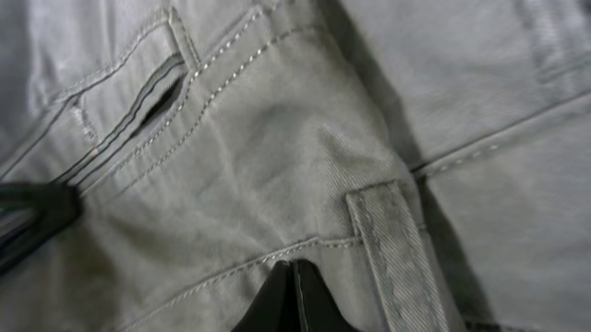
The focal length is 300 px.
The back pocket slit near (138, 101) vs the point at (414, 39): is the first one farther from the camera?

yep

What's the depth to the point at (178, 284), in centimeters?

around 11.8 centimeters

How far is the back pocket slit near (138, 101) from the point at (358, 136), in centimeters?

around 9.8 centimeters

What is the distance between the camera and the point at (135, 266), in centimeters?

around 12.9 centimeters

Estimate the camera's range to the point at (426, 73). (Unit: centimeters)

around 8.2 centimeters

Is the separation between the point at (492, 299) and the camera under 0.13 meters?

yep

